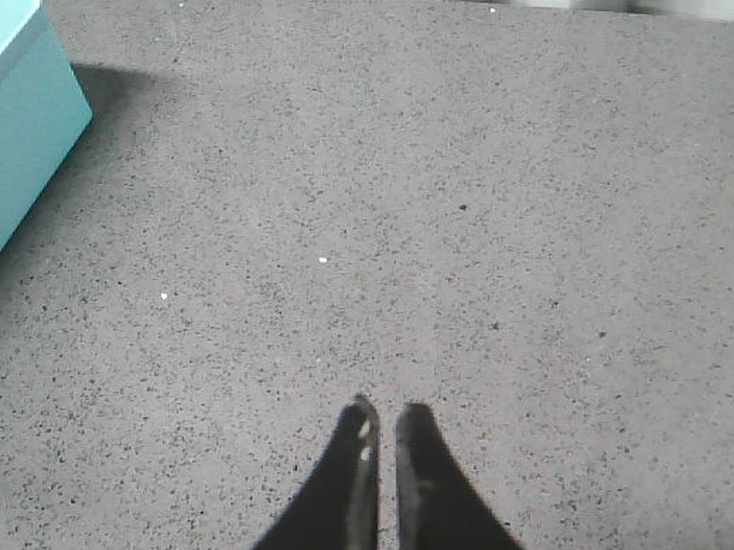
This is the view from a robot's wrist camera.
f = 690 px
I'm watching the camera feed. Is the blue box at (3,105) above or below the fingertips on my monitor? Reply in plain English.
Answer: In the picture, the blue box at (3,105) is above the fingertips.
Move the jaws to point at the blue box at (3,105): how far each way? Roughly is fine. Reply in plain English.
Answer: 236mm to the left and 10mm up should do it.
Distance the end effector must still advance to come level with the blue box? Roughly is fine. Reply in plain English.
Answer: I'd say 360mm.
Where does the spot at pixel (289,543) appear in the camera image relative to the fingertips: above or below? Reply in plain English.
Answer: In the camera image, the spot at pixel (289,543) is below the fingertips.
